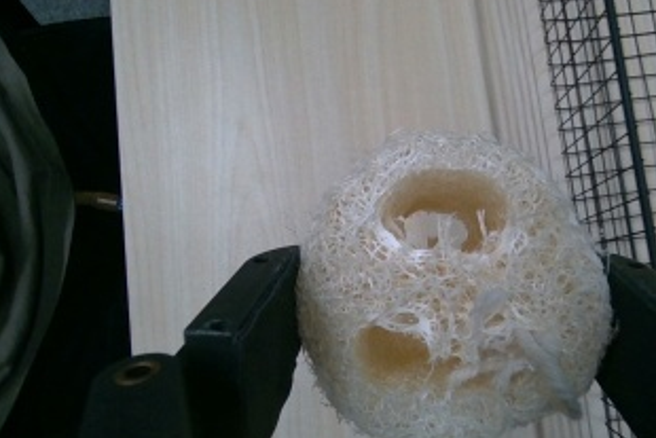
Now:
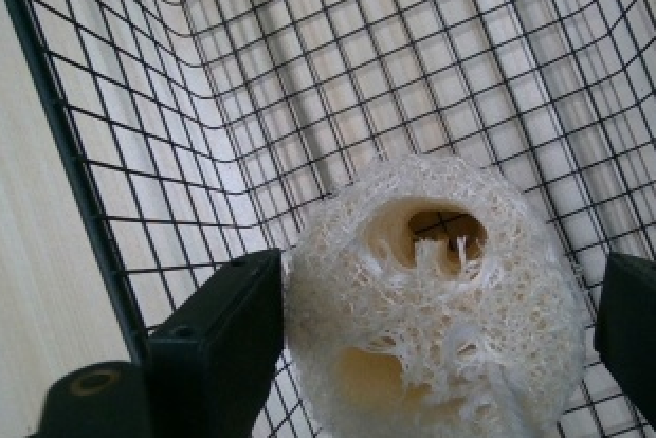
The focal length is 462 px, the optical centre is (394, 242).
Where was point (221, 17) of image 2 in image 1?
[571, 60]
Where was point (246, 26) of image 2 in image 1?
[587, 70]
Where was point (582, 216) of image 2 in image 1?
out of view
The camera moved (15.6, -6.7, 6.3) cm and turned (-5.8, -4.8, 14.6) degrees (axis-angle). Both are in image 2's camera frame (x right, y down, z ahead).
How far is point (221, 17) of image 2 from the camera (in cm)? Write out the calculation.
Same point in image 1: (571, 60)
Lens distortion: small
Corrected for the turn = (571, 60) rotated by (5.8, 4.8, -14.6) degrees = (564, -52)
Shift in x = 564 - 221 = 343 px
Pixels from centre = 564 - 394 = 170 px
Depth = (focal length · move right - pixels from centre · move ahead) / shift = (462 · 15.6 - 170 · 6.3) / 343 = (7207.2 - 1071) / 343 = 6136.2 / 343 = 17.9 cm
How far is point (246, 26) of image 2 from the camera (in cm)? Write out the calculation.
Same point in image 1: (587, 70)
Lens distortion: small
Corrected for the turn = (587, 70) rotated by (5.8, 4.8, -14.6) degrees = (584, -46)
Shift in x = 584 - 246 = 338 px
Pixels from centre = 584 - 394 = 190 px
Depth = (focal length · move right - pixels from centre · move ahead) / shift = (462 · 15.6 - 190 · 6.3) / 338 = (7207.2 - 1197) / 338 = 6010.2 / 338 = 17.8 cm
